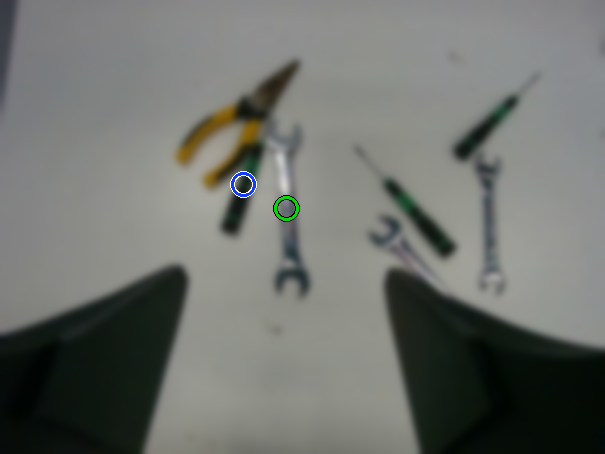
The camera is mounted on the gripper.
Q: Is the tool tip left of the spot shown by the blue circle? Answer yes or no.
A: No
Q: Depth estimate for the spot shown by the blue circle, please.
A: 361 mm
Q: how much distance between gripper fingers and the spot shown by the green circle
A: 223 mm
